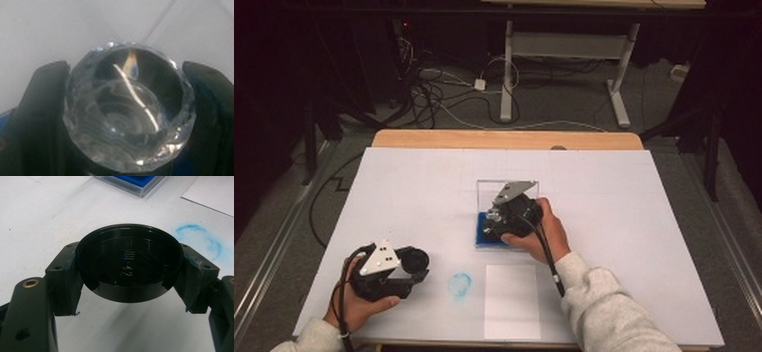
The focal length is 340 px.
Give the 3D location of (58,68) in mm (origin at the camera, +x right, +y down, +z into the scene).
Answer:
(-18, -6, 103)

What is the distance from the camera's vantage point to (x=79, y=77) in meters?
0.096

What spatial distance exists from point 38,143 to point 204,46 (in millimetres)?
143

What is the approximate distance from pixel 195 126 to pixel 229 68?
0.346 feet

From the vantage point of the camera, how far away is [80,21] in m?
0.192

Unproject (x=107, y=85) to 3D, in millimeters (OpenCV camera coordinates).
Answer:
(-3, -1, 96)

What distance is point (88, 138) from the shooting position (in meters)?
0.089

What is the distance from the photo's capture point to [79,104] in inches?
3.65

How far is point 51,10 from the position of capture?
0.192 m

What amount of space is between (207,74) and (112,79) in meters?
0.027

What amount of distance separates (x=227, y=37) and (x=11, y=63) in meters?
0.123

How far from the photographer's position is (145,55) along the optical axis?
0.098m

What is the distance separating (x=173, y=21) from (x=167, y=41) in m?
0.016

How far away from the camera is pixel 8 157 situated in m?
0.067

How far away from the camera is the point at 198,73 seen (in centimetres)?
9.8

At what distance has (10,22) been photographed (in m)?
0.184

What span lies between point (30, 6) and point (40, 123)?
13.2cm

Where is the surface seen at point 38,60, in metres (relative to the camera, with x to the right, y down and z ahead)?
(-0.041, -0.014, 0.176)
